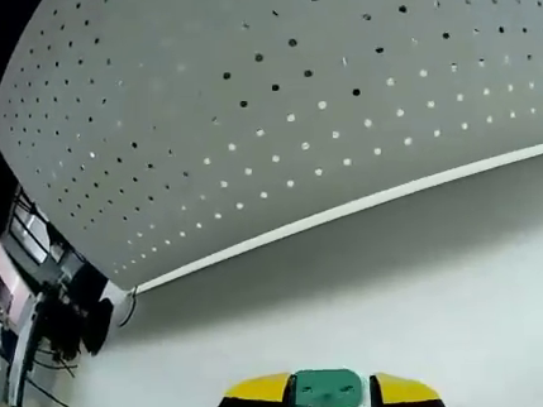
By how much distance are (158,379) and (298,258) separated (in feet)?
0.61

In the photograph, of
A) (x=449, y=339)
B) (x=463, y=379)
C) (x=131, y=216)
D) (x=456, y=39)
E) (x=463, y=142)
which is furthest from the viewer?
(x=131, y=216)

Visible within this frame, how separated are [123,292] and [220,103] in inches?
14.32

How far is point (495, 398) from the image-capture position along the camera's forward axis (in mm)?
68

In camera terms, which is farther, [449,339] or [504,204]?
[504,204]

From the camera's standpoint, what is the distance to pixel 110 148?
0.22 m

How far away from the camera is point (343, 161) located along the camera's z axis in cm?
20.7

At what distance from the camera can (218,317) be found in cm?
22.5

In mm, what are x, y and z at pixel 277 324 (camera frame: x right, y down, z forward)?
(2, 89, 185)

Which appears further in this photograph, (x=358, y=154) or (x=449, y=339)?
(x=358, y=154)

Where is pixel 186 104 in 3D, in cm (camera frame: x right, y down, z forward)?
(-6.8, -7.8, 19.1)

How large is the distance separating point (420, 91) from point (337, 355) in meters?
0.19

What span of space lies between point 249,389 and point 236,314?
0.14m

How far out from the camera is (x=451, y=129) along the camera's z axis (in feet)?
0.57

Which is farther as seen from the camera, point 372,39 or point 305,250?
point 305,250

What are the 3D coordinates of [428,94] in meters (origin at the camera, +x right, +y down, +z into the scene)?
(0.109, -0.087, 0.162)

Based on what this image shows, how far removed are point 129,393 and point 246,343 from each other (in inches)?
6.92

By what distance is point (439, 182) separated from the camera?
0.21 metres

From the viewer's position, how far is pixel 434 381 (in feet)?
0.32

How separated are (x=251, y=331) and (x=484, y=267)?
0.583 feet

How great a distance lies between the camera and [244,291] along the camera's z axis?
232 millimetres

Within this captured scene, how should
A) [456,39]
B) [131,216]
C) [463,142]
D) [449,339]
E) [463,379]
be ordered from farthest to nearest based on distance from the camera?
[131,216], [463,142], [456,39], [449,339], [463,379]

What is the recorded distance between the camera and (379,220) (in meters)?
0.21
